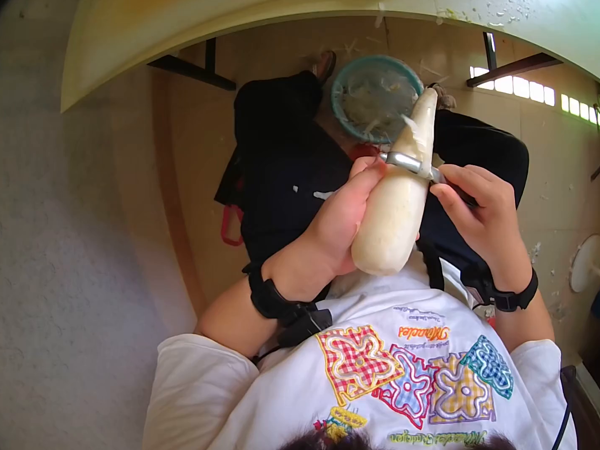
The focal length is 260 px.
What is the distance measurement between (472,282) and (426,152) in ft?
0.63

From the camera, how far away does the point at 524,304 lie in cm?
20.7

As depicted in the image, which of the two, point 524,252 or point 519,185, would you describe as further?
point 519,185

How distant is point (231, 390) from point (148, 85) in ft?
3.40

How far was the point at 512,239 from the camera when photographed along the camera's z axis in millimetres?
195

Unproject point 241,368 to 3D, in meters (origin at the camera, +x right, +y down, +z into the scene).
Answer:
(-0.065, 0.149, 0.236)

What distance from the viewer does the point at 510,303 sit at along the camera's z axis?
0.22 meters

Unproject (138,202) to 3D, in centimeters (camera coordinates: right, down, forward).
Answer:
(-59.2, -8.7, 80.6)

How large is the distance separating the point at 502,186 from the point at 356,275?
0.20 metres

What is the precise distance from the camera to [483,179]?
0.651 ft

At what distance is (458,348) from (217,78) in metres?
0.92

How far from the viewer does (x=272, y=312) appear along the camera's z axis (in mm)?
269

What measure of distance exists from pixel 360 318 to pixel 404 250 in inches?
3.34

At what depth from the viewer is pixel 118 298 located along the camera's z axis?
716 millimetres

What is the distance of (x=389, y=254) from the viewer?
0.687 ft

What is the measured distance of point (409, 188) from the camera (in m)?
0.22

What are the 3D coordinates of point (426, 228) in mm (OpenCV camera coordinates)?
(211, 5, 396)

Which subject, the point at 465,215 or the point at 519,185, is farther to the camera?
the point at 519,185

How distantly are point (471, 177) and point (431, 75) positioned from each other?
2.736 feet

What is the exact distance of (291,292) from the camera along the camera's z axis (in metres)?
0.27
